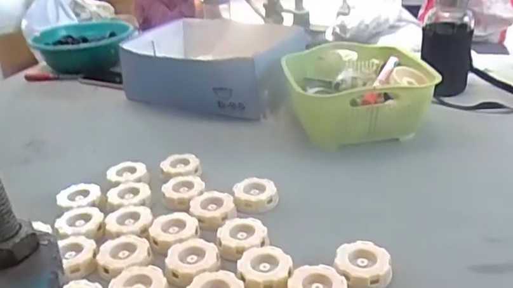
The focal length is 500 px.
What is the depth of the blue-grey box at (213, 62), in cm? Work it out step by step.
Endpoints: (119, 59), (283, 76)
Physical size ≈ 34.7 cm
Size in the image = √((283 - 119)² + (76 - 59)²) = 165 px
Distance from the camera = focal length · physical size / size in the image = 500 · 34.7 / 165 = 105.2 cm
